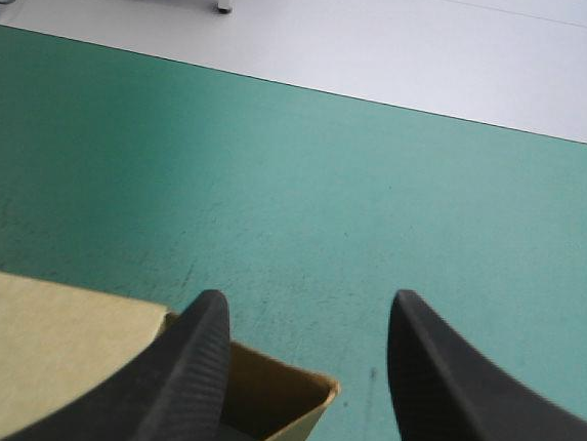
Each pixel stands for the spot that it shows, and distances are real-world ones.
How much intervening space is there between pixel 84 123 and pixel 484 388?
58.0cm

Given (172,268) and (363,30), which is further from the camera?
(363,30)

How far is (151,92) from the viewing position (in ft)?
2.022

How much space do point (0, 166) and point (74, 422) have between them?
1.775ft

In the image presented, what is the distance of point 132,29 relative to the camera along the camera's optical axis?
111.8 cm

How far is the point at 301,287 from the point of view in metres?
0.502

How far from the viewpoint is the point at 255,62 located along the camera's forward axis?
111.4 centimetres

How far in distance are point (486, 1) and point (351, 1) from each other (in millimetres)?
389

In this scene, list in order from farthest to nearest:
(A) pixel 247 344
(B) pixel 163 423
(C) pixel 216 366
(A) pixel 247 344
(C) pixel 216 366
(B) pixel 163 423

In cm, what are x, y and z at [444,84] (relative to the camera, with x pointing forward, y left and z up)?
(115.1, -34.7, 31.3)

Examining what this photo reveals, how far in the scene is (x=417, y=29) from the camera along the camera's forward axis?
1254 mm

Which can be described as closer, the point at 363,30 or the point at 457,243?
the point at 457,243

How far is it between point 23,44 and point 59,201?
25.1 centimetres

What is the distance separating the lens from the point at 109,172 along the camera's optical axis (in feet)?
1.789

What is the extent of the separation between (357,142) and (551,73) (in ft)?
2.826

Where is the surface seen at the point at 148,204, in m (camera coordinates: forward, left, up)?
(0.530, 0.151, 0.017)

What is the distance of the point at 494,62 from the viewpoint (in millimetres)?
1218

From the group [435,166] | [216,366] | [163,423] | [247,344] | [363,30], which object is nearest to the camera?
[163,423]

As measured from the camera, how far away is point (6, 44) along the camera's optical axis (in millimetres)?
626

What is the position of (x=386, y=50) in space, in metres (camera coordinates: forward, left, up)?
(1.191, -0.223, 0.406)

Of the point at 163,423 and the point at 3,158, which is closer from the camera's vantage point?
the point at 163,423

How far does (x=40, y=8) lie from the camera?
1.113m

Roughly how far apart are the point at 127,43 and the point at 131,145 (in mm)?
629
